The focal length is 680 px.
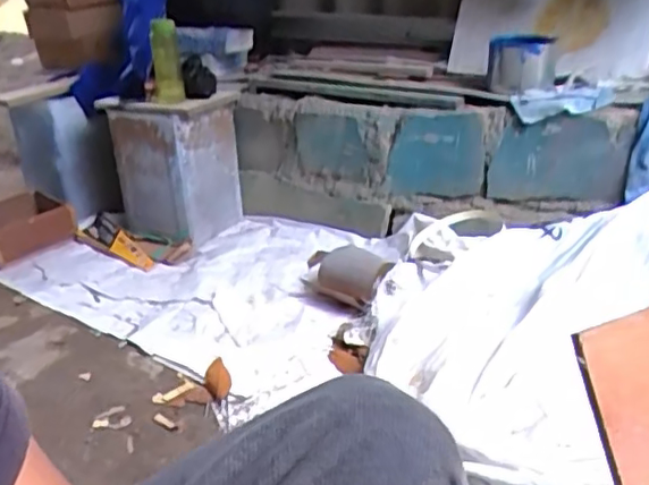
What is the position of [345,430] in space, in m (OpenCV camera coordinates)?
(0.011, 0.099, 0.359)

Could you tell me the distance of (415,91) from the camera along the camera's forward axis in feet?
5.49

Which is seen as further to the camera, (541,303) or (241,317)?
(241,317)

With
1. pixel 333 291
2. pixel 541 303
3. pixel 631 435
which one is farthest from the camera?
pixel 333 291

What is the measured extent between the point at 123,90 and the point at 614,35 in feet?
4.14

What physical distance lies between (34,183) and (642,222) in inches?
58.62

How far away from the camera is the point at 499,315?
1269 millimetres

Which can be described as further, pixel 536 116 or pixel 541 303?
pixel 536 116

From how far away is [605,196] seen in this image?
150.8cm

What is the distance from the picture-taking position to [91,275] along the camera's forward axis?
1.59 metres

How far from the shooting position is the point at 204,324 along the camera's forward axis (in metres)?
1.39

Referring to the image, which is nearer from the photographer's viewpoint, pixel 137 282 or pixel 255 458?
pixel 255 458

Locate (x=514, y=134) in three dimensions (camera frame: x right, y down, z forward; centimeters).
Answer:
(41.3, -23.6, 147.2)

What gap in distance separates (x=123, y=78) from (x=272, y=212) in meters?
0.51

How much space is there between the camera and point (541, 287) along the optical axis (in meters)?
1.30

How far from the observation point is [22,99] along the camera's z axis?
1.83 m

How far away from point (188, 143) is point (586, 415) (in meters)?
1.09

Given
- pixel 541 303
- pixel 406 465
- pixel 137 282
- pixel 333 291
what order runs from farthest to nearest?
pixel 137 282 > pixel 333 291 > pixel 541 303 > pixel 406 465

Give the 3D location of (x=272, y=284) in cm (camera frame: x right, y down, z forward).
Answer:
(-11.7, 9.7, 153.6)

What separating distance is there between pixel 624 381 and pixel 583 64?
1.40 m

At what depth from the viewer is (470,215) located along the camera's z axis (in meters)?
1.57

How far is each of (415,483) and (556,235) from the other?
118.0 cm

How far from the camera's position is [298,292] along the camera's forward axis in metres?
1.48
